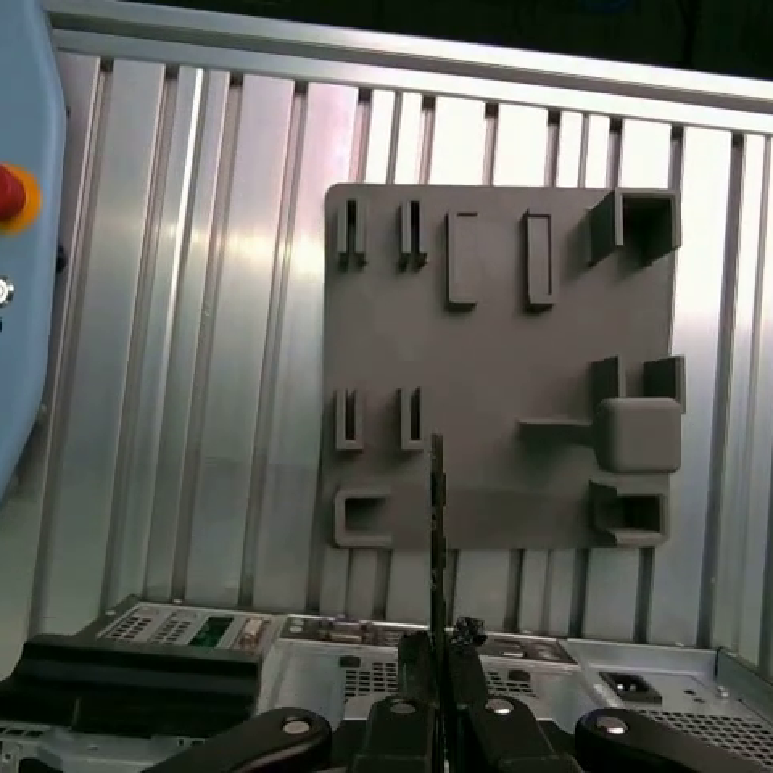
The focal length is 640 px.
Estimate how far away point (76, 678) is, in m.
0.229
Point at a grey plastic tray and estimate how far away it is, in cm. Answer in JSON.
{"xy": [500, 314], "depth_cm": 38.1}
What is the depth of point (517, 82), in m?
0.402
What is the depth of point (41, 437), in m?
0.370
